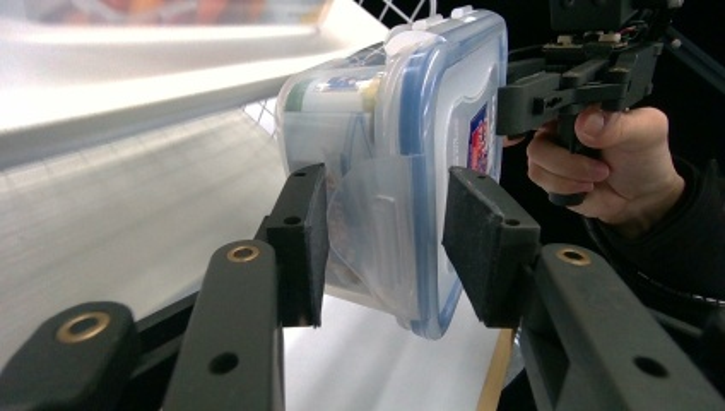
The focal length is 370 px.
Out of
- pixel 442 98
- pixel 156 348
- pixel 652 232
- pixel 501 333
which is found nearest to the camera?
pixel 156 348

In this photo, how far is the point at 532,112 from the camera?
0.176 metres

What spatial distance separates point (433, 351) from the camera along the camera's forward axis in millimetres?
383

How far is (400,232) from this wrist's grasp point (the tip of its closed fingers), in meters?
0.009

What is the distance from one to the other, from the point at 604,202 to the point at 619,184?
1.9 centimetres

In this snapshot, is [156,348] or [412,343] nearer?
[156,348]

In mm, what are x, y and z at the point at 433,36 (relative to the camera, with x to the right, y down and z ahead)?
(21, -51, 113)

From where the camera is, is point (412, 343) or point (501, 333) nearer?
point (412, 343)

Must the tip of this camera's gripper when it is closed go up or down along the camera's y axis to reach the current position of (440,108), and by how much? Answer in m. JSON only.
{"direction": "up", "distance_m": 0.032}

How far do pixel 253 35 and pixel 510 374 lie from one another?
432 millimetres

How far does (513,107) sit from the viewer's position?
17.1cm

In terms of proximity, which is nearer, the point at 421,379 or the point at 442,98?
the point at 442,98

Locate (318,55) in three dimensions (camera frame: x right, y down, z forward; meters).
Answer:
(-0.026, -0.089, 0.219)

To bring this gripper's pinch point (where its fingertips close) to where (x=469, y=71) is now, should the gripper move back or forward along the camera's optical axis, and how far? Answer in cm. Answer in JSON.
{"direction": "forward", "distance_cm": 2.6}

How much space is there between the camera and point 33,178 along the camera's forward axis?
0.916ft

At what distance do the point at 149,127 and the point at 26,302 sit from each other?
18.4 centimetres

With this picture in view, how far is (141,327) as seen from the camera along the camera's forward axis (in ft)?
0.220

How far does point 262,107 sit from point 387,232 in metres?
0.407

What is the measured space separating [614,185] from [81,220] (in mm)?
384

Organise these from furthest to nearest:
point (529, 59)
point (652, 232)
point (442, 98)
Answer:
point (652, 232)
point (529, 59)
point (442, 98)

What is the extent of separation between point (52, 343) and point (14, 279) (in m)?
0.255

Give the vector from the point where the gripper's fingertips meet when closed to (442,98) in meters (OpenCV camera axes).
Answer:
(0.014, -0.035, 0.001)

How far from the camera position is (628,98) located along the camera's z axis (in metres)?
0.190

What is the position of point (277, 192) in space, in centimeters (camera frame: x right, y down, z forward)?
(-9.0, -1.4, 39.6)

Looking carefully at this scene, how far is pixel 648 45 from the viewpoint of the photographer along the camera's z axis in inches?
8.14

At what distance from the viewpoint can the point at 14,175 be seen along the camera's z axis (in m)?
0.275

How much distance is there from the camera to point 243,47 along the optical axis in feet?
0.597
